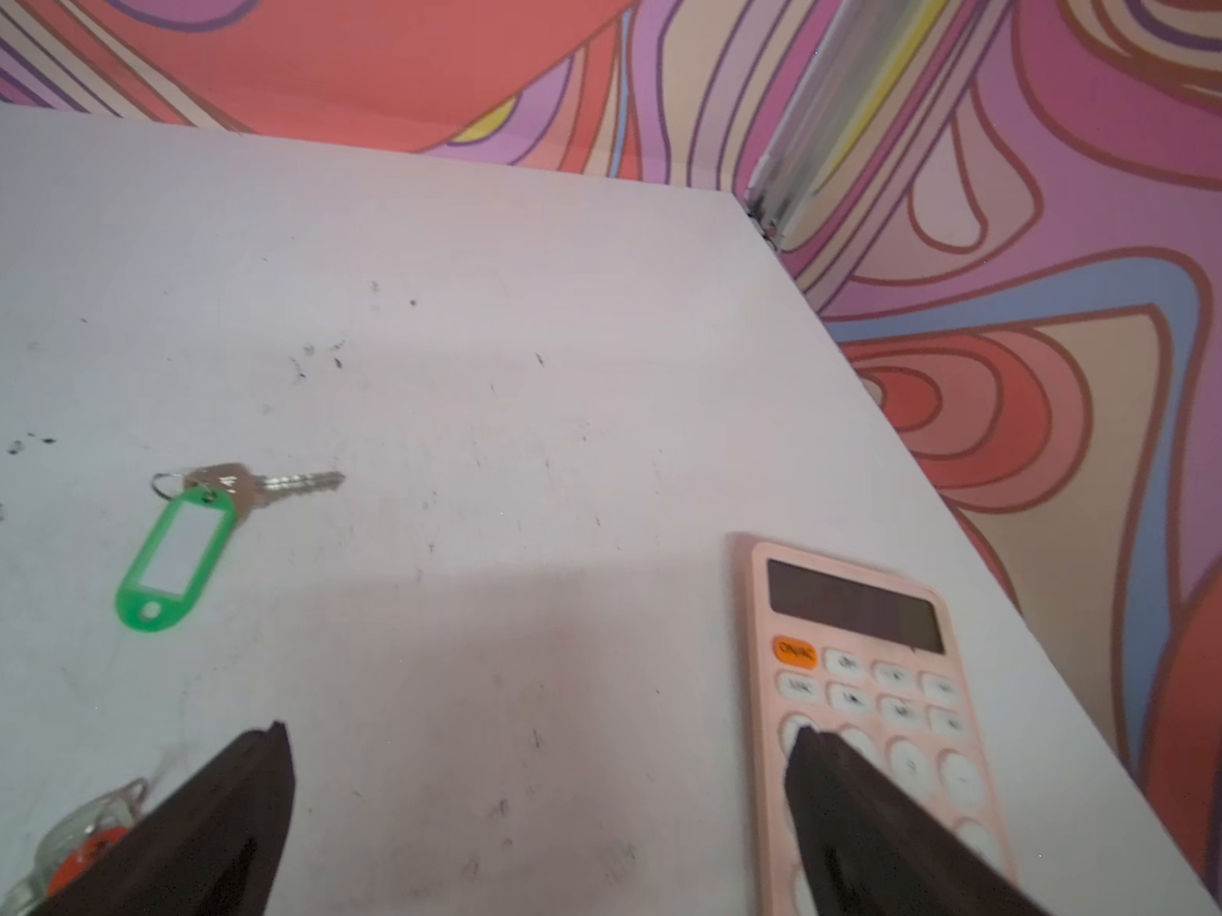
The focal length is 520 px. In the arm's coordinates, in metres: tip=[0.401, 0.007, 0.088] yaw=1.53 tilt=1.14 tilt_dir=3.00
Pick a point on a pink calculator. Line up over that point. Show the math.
Pink calculator: at (870, 646)
Spot straight below the gripper: (491, 817)
Offset right in the picture ≈ 0.140 m
Offset up in the picture ≈ 0.056 m
Picture right, in the arm's axes = (cos(yaw), sin(yaw)) = (cos(1.53), sin(1.53)) = (0.041, 0.999)
Picture up, in the arm's axes = (-sin(yaw), cos(yaw)) = (-0.999, 0.041)
Move = offset right × picture right + offset up × picture up = 0.140 × (0.041, 0.999) + 0.056 × (-0.999, 0.041) = (-0.050, 0.142) m
Target = tip + move = (0.401, 0.007) + (-0.050, 0.142) = (0.351, 0.149) m
Distance to move = √((-0.050)² + 0.142²) = 0.151 m
Lined up already (within 0.02 m)? 0.151 ≥ 0.02, so no
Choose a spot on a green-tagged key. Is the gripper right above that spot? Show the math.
Green-tagged key: at (174, 557)
Spot straight below the gripper: (491, 817)
Offset right in the picture ≈ -0.113 m
Offset up in the picture ≈ 0.065 m
Picture right, in the arm's axes = (cos(yaw), sin(yaw)) = (cos(1.53), sin(1.53)) = (0.041, 0.999)
Picture up, in the arm's axes = (-sin(yaw), cos(yaw)) = (-0.999, 0.041)
Move = offset right × picture right + offset up × picture up = -0.113 × (0.041, 0.999) + 0.065 × (-0.999, 0.041) = (-0.070, -0.110) m
Target = tip + move = (0.401, 0.007) + (-0.070, -0.110) = (0.331, -0.103) m
Distance to move = √((-0.070)² + (-0.110)²) = 0.130 m
Lined up (within 0.02 m)? 0.130 ≥ 0.02, so no
